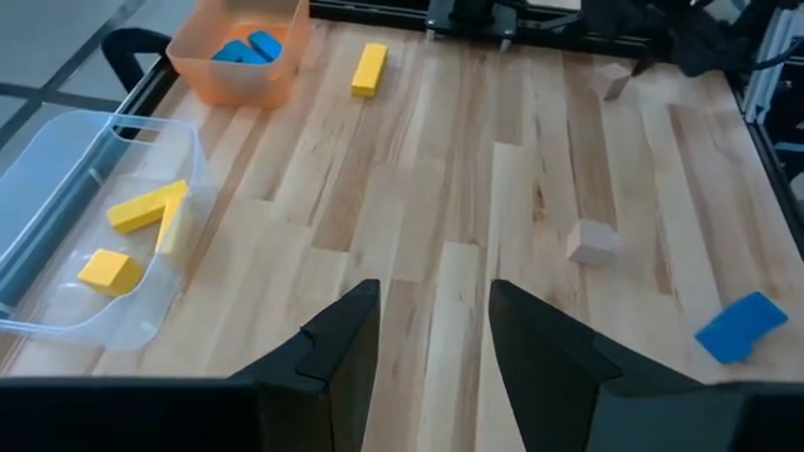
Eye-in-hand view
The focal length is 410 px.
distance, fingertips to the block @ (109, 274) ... 34.0cm
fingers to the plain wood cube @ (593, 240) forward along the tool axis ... 25.1cm
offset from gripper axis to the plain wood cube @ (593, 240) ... 16.2cm right, 8.1cm down
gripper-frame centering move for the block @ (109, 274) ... 25.5cm left, 9.3cm down
